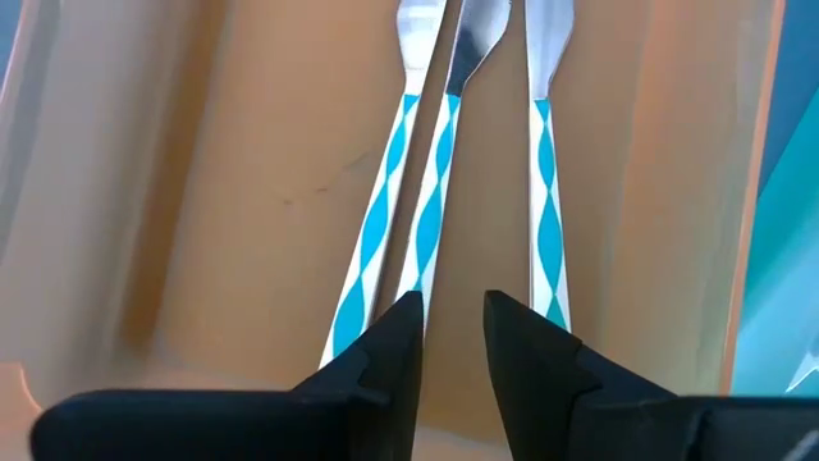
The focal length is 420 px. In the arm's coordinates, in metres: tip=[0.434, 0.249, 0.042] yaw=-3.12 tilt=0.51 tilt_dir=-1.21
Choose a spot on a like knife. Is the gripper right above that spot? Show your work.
Like knife: at (550, 296)
Where the gripper would land: (461, 302)
Gap right in the picture ≈ 0.029 m
Gap up in the picture ≈ 0.002 m
Picture right, in the arm's axes = (cos(yaw), sin(yaw)) = (cos(-3.12), sin(-3.12)) = (-1.000, -0.022)
Picture up, in the arm's axes = (-sin(yaw), cos(yaw)) = (0.022, -1.000)
Move = gap right × picture right + gap up × picture up = 0.029 × (-1.000, -0.022) + 0.002 × (0.022, -1.000) = (-0.029, -0.003) m
Goal = tip + move = (0.434, 0.249) + (-0.029, -0.003) = (0.405, 0.246) m
Distance to move = √((-0.029)² + (-0.003)²) = 0.029 m
Lined up (within 0.02 m)? 0.029 ≥ 0.02, so no
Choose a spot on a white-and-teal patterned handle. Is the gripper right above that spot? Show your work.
White-and-teal patterned handle: at (430, 215)
Where the gripper would land: (461, 302)
Gap right in the picture ≈ -0.010 m
Gap up in the picture ≈ 0.030 m
Picture right, in the arm's axes = (cos(yaw), sin(yaw)) = (cos(-3.12), sin(-3.12)) = (-1.000, -0.022)
Picture up, in the arm's axes = (-sin(yaw), cos(yaw)) = (0.022, -1.000)
Move = gap right × picture right + gap up × picture up = -0.010 × (-1.000, -0.022) + 0.030 × (0.022, -1.000) = (0.011, -0.030) m
Goal = tip + move = (0.434, 0.249) + (0.011, -0.030) = (0.445, 0.219) m
Distance to move = √(0.011² + (-0.030)²) = 0.032 m
Lined up (within 0.02 m)? 0.032 ≥ 0.02, so no
